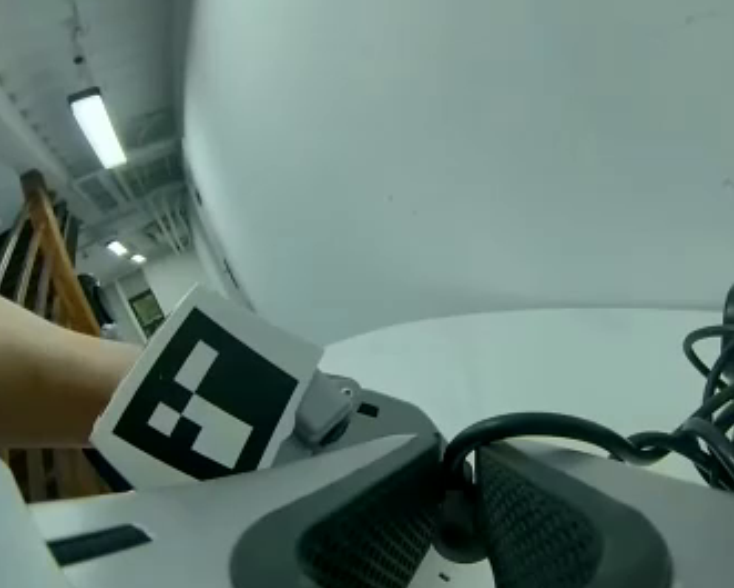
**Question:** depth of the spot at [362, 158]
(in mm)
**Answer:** 611

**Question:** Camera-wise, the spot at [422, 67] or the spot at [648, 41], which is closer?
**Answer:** spot at [648, 41]

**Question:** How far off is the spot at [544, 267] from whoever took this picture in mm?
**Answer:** 383

